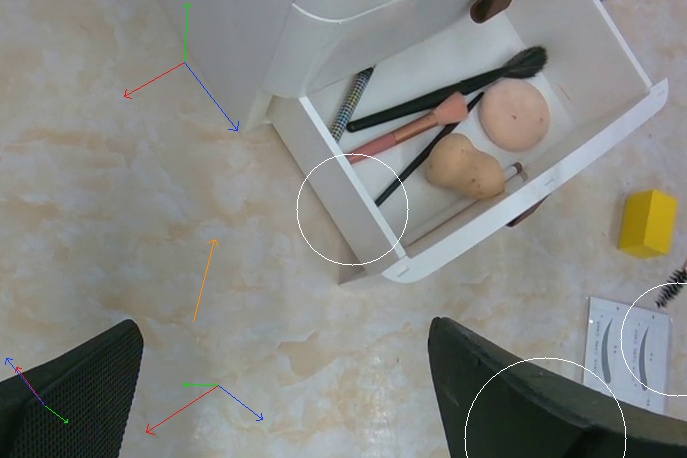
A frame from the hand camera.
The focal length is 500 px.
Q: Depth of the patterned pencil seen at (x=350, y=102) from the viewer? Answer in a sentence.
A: I'd estimate 36.2 cm.
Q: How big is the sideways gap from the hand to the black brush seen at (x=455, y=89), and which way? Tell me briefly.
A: From here, 13.1 cm right.
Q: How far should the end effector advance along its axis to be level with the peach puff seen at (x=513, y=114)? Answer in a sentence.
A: The peach puff seen at (x=513, y=114) is 25.7 cm ahead.
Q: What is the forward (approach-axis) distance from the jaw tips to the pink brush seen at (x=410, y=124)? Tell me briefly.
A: Roughly 23.6 cm.
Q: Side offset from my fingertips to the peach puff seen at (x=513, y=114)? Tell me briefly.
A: Something like 17.8 cm right.
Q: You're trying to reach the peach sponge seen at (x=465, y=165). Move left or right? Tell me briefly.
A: Right for the peach sponge seen at (x=465, y=165).
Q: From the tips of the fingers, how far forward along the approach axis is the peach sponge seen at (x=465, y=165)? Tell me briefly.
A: About 19.0 cm along the axis.
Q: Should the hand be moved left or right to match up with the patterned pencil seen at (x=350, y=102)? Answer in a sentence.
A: It's right for the patterned pencil seen at (x=350, y=102).
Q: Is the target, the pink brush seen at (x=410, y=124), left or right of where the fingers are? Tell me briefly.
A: Right, judging by the image.
